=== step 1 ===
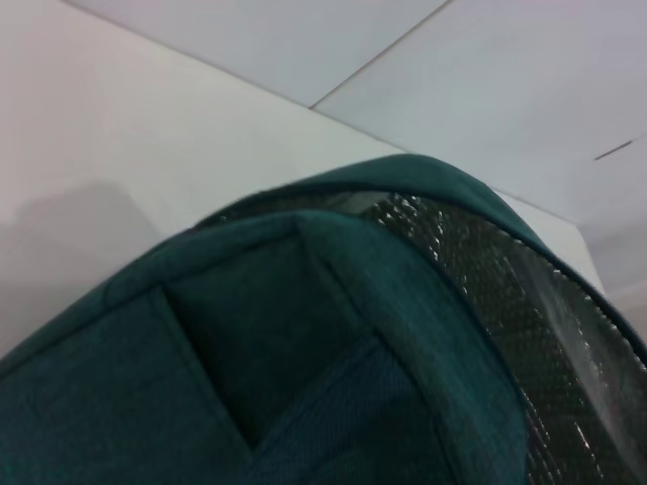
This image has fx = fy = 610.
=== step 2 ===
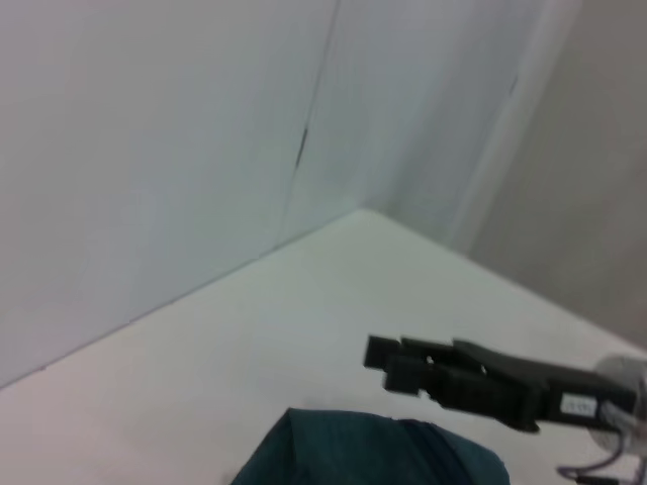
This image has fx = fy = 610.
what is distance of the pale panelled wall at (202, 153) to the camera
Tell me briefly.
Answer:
Looks like 47.5 cm.
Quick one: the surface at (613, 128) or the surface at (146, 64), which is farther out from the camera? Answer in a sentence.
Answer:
The surface at (613, 128) is the more distant one.
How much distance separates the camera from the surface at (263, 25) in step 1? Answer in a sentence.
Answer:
It's about 41.5 cm away.
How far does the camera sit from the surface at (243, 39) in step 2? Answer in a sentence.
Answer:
It's 44.3 cm away.
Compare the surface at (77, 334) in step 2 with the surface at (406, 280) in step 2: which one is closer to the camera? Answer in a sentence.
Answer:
That would be the surface at (77, 334) in step 2.
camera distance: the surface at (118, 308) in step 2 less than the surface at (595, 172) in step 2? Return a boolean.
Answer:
True
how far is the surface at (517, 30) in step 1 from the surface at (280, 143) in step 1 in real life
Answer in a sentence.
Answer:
My estimate is 19.6 cm.
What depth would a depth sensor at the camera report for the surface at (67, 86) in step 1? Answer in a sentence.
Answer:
I'd estimate 34.8 cm.
